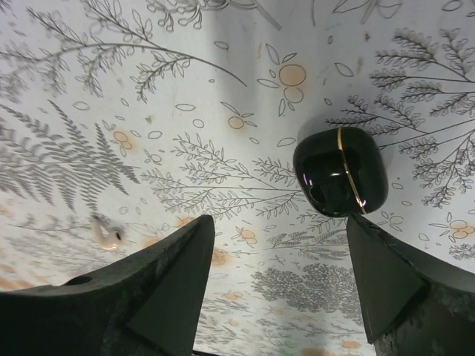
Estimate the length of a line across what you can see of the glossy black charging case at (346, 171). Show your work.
True size: about 4.3 cm
Edges: (300, 184), (382, 162)
Size in the image = sqrt((382 - 300)^2 + (184 - 162)^2) = 85 px
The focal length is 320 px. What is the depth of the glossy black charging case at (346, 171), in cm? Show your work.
Depth = focal length * true size / size in the image = 320 * 4.3 / 85 = 16.2 cm
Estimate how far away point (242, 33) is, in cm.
14.3
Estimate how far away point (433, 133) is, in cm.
15.9
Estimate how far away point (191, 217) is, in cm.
24.1
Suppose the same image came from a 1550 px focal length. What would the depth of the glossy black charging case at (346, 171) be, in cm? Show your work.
Depth = focal length * true size / size in the image = 1550 * 4.3 / 85 = 78.4 cm
